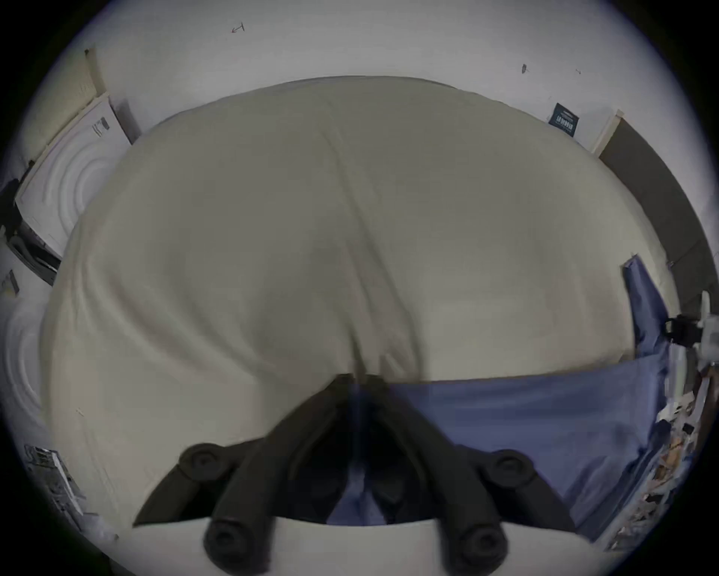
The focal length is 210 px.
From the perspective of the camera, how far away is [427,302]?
127 millimetres

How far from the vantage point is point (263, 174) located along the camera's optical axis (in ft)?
0.581

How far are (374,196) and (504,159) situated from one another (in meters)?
0.222

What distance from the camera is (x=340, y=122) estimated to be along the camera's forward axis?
229mm

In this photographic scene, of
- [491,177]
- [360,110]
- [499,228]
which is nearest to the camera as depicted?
[499,228]

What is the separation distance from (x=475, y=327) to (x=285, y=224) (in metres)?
0.152

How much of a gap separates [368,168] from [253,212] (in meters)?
0.111

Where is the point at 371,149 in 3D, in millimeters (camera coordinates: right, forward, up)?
(12, 195, 147)

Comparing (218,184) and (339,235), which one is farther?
(218,184)

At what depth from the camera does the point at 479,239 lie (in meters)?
0.148

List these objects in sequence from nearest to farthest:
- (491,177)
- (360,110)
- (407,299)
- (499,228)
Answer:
(407,299)
(499,228)
(491,177)
(360,110)

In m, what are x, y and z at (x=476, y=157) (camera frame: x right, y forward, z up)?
(0.144, 0.204, 0.162)

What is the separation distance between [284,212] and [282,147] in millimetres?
116

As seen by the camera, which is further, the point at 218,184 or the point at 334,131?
the point at 334,131

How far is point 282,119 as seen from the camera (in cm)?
24.2

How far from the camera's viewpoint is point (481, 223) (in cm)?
15.6

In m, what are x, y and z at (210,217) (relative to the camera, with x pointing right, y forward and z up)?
(-0.136, 0.156, 0.065)

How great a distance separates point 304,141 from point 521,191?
259mm

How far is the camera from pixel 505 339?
121 mm

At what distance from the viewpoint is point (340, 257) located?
0.143 m

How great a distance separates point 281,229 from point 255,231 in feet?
0.075

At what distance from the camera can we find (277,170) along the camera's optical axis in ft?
0.589

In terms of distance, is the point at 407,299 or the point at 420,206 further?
the point at 420,206
